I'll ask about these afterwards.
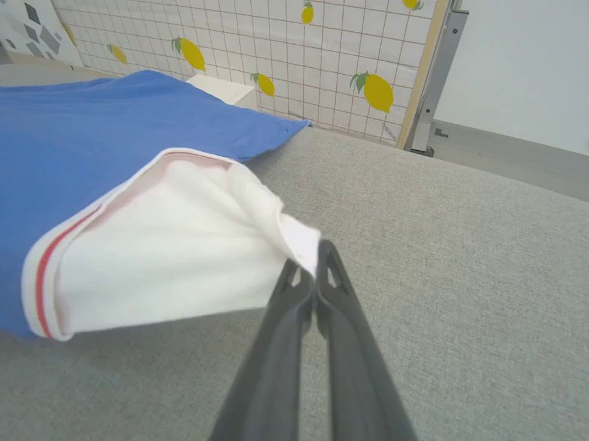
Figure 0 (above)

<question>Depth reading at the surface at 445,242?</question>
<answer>approx. 24.0 cm</answer>
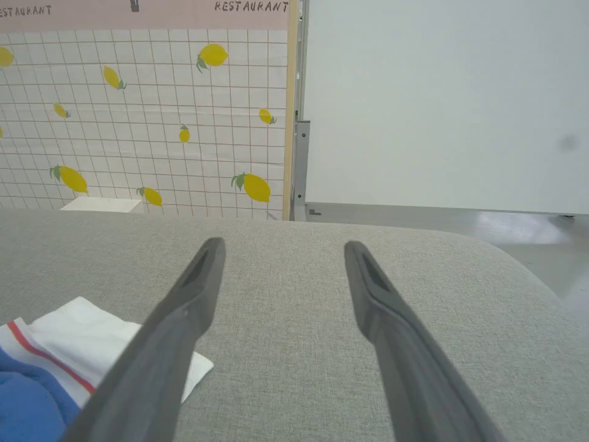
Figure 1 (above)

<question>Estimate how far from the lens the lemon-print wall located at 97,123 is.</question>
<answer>approx. 82.6 cm</answer>
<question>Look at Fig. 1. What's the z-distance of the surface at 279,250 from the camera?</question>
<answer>approx. 35.1 cm</answer>
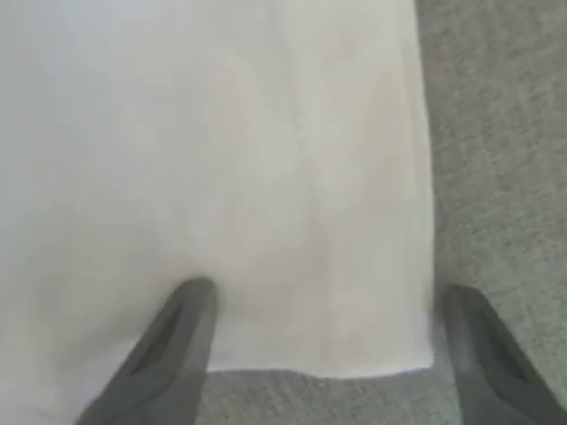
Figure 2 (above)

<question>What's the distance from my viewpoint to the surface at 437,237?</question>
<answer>approx. 9.9 cm</answer>
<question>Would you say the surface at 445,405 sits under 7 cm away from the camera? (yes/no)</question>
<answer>no</answer>
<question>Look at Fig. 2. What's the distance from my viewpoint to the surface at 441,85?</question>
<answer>approx. 9.5 cm</answer>
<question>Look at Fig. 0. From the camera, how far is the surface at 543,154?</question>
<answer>approx. 85.8 cm</answer>
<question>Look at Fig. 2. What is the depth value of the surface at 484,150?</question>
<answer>approx. 9.5 cm</answer>
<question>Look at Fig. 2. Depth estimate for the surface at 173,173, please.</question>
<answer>approx. 10.3 cm</answer>
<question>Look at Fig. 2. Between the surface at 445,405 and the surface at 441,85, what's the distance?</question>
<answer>approx. 6.1 cm</answer>
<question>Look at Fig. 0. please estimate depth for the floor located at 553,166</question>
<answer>approx. 86.6 cm</answer>
